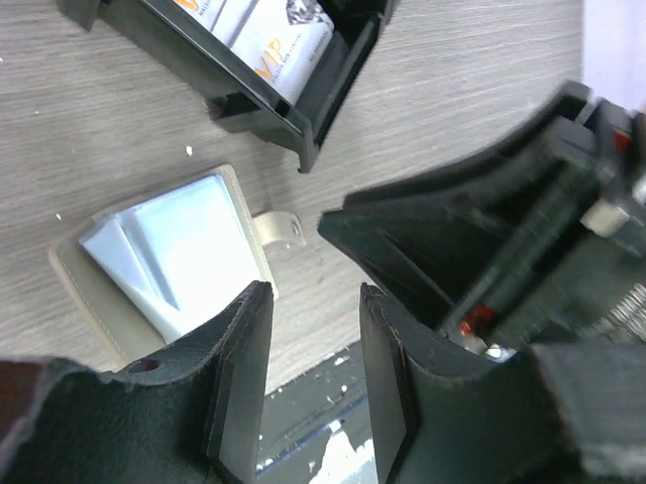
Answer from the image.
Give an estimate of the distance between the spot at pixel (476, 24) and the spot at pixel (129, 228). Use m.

~0.355 m.

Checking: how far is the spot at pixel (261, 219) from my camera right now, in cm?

~27.7 cm.

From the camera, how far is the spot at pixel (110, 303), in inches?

~8.8 in.

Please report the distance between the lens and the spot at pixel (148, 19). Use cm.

~16.3 cm.

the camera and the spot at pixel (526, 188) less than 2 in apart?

No.

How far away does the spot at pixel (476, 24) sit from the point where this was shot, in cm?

~37.1 cm.

